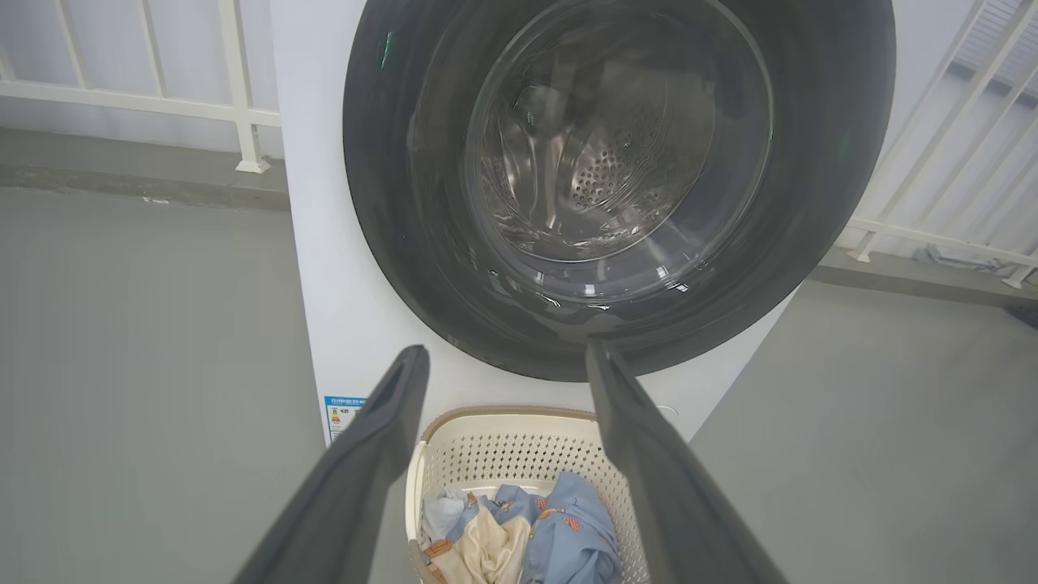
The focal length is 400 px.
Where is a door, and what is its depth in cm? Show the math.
Pixel: (390, 202)
Opposite edges: (350, 191), (864, 191)
Apparent span = 864 − 350 = 514 px
Real span ≈ 47.4 cm
Depth = focal length × real span / apparent span = 400 × 47.4 / 514 = 36.9 cm
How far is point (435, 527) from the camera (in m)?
0.445
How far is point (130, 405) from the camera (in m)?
0.565
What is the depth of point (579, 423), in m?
0.549
